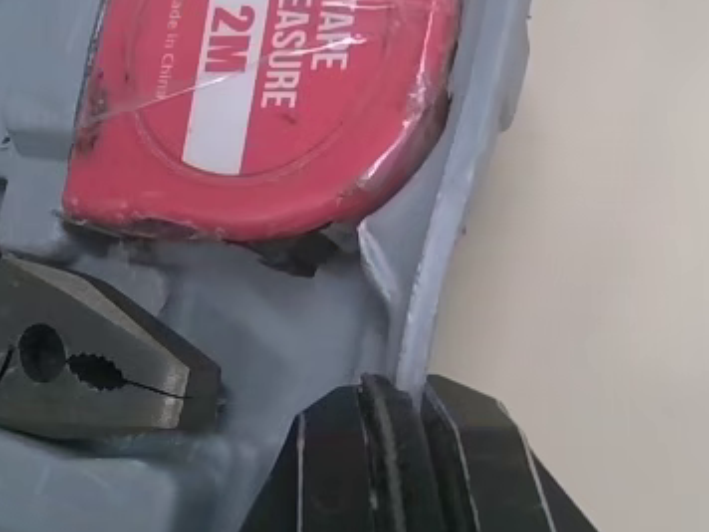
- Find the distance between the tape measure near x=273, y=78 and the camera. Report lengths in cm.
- It's about 10.9 cm away.
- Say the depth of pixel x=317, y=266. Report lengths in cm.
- Maybe 11.3 cm.
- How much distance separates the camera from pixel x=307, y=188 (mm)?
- Around 102 mm.
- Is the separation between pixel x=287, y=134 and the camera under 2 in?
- no
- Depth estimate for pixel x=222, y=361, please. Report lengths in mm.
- I'd estimate 117 mm.
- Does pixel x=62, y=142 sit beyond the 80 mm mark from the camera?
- yes
